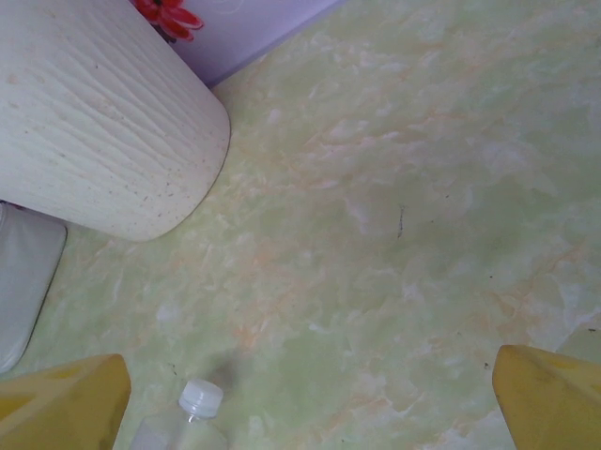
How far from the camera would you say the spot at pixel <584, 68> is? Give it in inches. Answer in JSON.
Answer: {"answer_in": 10.3}
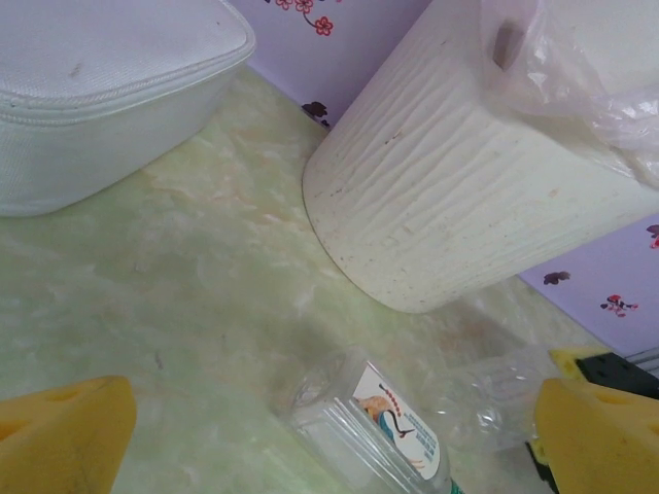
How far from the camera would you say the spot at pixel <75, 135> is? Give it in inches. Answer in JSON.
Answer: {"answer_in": 7.9}
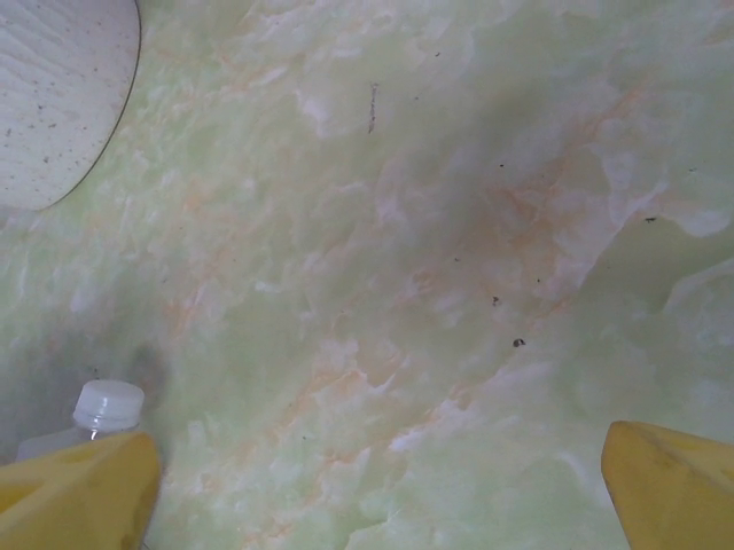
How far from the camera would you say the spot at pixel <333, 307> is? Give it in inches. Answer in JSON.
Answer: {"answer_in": 8.3}
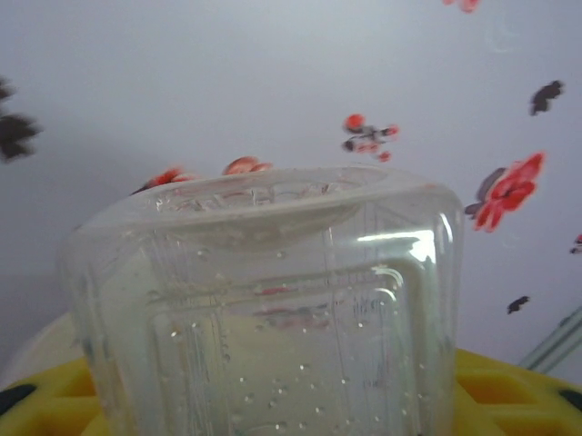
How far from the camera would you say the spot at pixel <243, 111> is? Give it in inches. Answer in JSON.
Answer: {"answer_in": 12.7}
